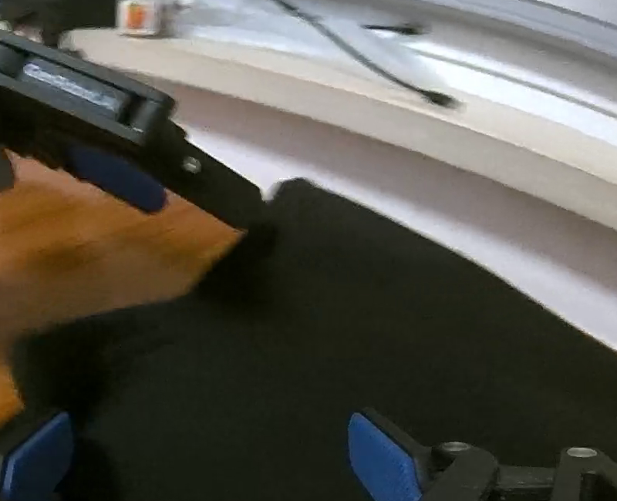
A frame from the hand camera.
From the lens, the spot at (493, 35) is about 419 mm away.
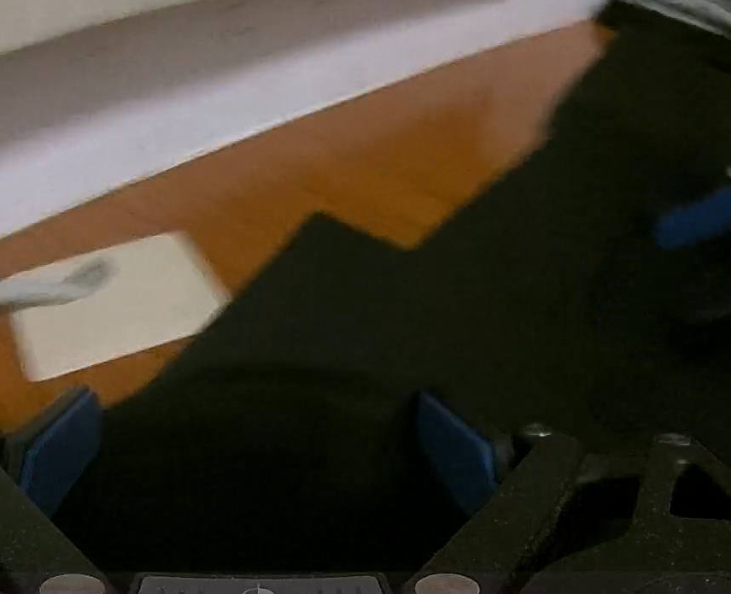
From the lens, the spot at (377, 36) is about 352 mm away.
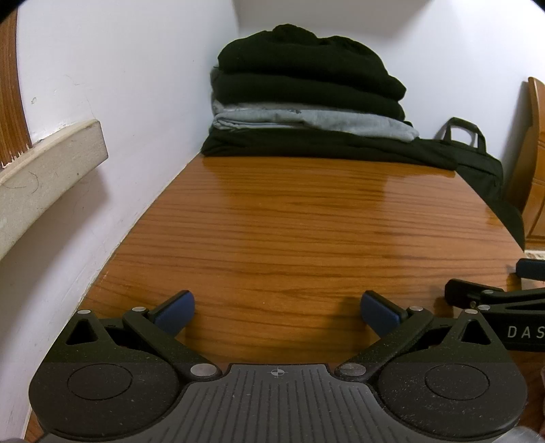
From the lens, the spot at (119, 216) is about 215 mm away.
